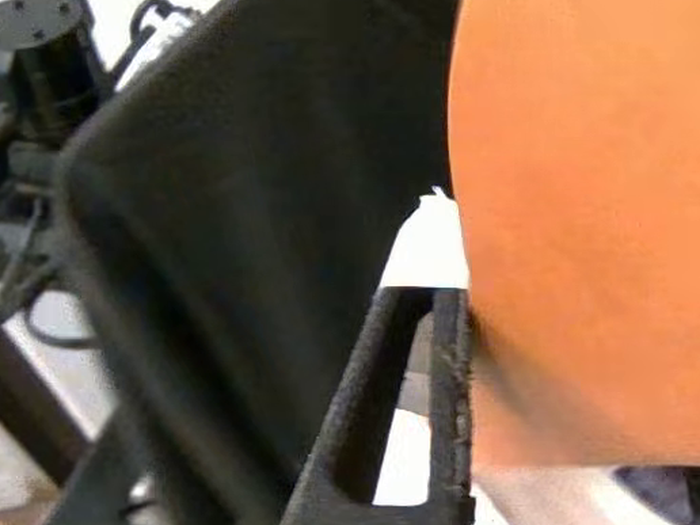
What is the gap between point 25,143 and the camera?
504mm

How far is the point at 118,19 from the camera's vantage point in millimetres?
1626

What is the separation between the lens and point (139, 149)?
0.277m

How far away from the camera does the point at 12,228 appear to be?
0.537m

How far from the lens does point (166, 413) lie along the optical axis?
0.319 metres

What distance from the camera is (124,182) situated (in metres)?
0.284

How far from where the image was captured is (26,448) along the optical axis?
5.091 feet

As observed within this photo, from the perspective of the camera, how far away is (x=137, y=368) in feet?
1.012

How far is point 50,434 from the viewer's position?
153.0 cm
